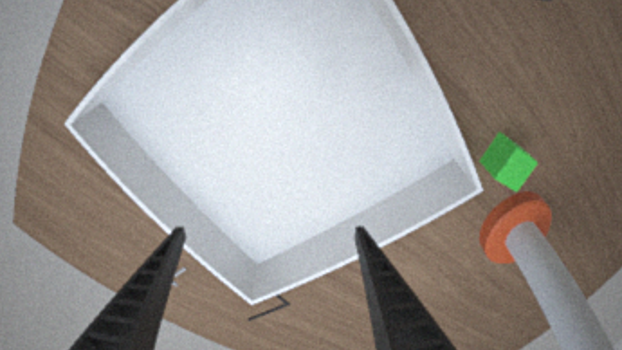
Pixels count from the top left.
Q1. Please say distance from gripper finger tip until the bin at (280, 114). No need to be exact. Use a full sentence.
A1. Measured from the fingertips, the bin is 13 centimetres away.

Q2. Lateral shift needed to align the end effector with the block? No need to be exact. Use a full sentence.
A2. To line the gripper up with the block, it needs to move 19 centimetres to the right.

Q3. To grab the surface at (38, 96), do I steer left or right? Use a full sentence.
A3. Relative to the end effector, the surface at (38, 96) falls on the left.

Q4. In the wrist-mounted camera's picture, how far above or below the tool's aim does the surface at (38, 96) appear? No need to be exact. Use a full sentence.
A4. Relative to where the jaws point in the wrist view, the surface at (38, 96) is 4 centimetres up.

